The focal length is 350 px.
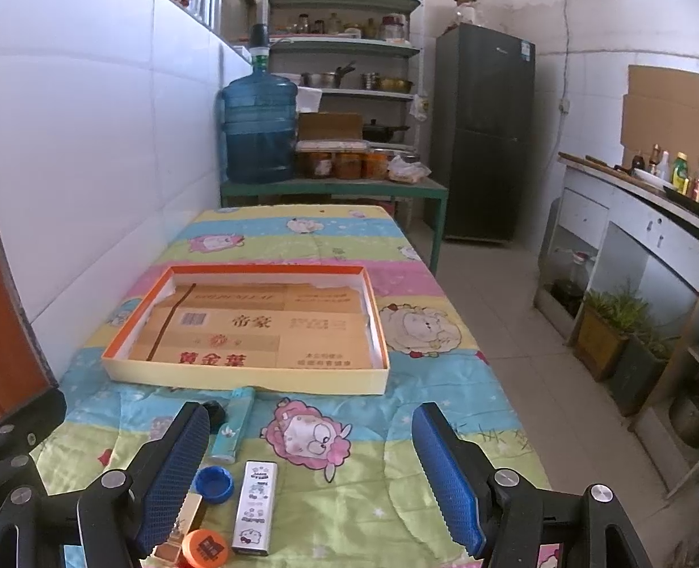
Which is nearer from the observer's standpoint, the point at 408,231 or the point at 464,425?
the point at 464,425

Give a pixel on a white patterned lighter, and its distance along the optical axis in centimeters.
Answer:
(256, 505), 20.6 centimeters

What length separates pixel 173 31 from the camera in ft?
1.884

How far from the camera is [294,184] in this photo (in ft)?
3.800

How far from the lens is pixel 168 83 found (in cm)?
60.7

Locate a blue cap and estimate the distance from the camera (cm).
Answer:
[213,484], 22.4 cm

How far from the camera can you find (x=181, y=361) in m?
0.347

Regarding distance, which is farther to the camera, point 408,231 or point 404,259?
point 408,231

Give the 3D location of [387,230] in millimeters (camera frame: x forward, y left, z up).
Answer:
(782, -86, 122)

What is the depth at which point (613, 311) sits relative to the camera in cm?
107.7

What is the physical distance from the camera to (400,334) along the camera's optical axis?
428mm

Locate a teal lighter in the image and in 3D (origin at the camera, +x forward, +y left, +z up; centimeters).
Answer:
[232, 426], at (27.0, 9.9, -12.2)

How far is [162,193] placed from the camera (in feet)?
2.094

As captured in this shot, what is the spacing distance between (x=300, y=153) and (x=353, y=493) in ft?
3.833

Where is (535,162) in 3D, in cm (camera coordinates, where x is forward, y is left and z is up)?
(212.2, -132.8, 87.7)

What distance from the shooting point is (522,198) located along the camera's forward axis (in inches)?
90.73

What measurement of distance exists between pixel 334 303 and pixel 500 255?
1.995 m

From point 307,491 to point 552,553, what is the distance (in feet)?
0.675

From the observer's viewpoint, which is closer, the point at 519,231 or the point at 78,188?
the point at 78,188

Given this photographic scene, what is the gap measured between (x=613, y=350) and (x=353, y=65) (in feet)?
7.320
